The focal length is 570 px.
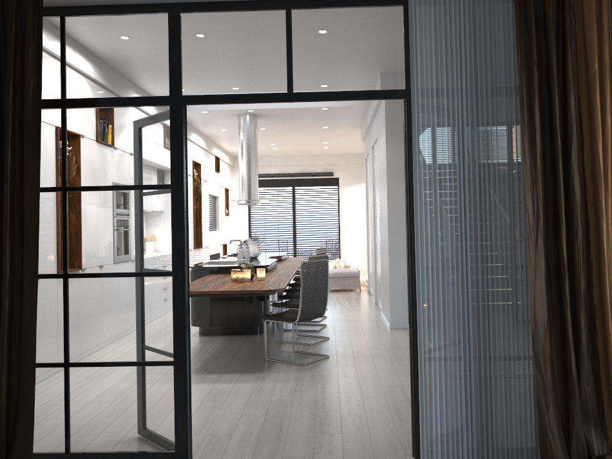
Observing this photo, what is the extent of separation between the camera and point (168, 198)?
338cm

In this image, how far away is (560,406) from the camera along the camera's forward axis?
2929mm

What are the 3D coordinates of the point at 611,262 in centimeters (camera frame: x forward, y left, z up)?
(297, -159, -17)

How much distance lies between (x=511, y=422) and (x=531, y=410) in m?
0.12

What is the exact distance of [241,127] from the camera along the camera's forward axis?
999 cm

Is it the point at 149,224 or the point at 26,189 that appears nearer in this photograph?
the point at 26,189

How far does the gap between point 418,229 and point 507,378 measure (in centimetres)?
91

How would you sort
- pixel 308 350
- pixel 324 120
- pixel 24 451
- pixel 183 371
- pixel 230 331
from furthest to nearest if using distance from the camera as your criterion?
pixel 324 120
pixel 230 331
pixel 308 350
pixel 183 371
pixel 24 451

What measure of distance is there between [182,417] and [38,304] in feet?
3.54

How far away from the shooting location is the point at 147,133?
11.1ft

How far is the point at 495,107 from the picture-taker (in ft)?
9.96

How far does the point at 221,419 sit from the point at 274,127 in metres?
7.99

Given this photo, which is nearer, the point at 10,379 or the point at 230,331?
the point at 10,379

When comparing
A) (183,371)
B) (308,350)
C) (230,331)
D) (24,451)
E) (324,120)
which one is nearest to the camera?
(24,451)

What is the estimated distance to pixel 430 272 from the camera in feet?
10.0

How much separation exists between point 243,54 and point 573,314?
233 cm

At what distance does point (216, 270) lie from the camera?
7154mm

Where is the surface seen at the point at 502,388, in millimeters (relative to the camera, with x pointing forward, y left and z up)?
(3035, -1041, -839)

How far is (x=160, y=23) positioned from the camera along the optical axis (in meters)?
3.37

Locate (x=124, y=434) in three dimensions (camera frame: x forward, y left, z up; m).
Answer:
(3.40, 1.06, -1.20)

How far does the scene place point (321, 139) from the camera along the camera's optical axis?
13091 millimetres

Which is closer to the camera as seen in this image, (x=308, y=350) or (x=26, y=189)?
(x=26, y=189)

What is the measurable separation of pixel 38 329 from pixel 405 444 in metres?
2.32
